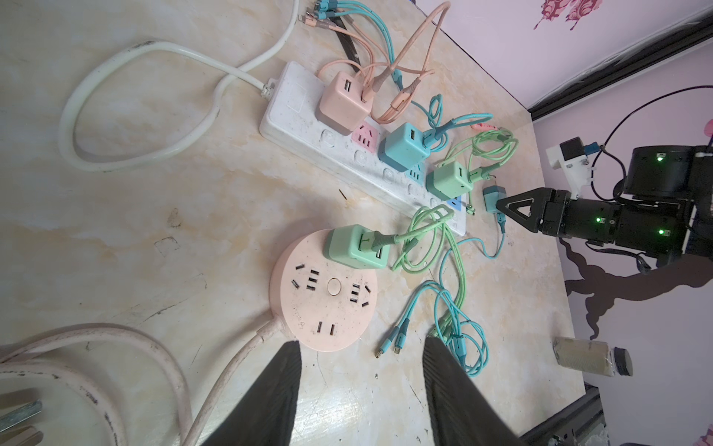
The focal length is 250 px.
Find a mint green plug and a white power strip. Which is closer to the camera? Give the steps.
Mint green plug: pixel (342, 251), depth ≈ 20.0 cm
White power strip: pixel (345, 155), depth ≈ 26.7 cm
Depths: 20.0 < 26.7
Answer: mint green plug
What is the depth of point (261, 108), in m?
0.253
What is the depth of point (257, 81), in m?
0.240
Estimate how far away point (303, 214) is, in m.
0.256
